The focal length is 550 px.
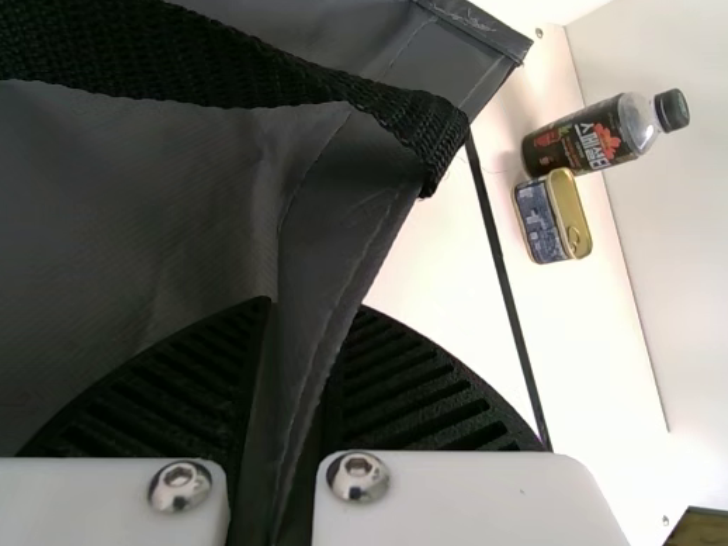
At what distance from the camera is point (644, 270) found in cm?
73.8

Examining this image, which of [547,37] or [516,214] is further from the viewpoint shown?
[547,37]

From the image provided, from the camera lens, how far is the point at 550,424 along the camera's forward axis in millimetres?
566

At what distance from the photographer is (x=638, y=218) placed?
73.1 centimetres

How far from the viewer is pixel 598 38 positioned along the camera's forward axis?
28.67 inches

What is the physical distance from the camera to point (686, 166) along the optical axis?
2.240 ft

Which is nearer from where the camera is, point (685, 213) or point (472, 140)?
point (472, 140)

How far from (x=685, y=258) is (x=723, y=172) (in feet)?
0.36

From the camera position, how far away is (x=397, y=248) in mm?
457

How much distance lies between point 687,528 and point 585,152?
7.582ft

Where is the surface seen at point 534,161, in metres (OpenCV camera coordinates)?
(0.187, -0.123, 0.607)

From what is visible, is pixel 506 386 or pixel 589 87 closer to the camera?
pixel 506 386

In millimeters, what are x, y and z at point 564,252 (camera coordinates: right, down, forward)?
(202, -21, 562)

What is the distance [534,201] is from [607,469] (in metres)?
0.32

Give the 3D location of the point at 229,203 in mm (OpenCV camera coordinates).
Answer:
(-60, -31, 243)

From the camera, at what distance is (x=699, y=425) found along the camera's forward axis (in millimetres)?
726

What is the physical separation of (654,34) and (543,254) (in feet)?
1.13

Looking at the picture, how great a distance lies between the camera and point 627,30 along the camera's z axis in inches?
27.71

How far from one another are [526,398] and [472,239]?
6.50 inches

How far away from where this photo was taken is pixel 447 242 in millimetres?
502

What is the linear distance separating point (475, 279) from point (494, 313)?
0.128ft
